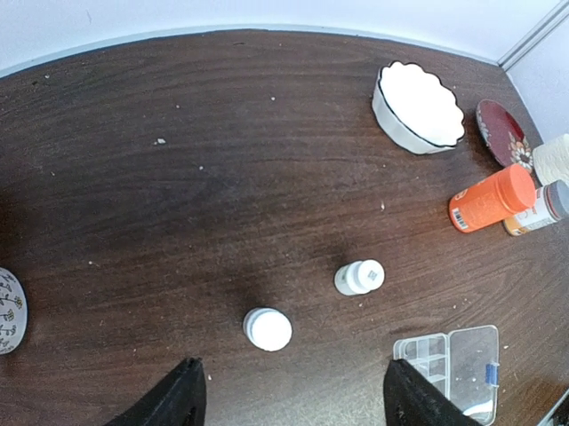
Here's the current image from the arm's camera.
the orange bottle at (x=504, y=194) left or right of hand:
right
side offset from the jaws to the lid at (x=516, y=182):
right: 23 cm
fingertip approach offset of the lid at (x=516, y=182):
19 cm
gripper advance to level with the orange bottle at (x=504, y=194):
19 cm
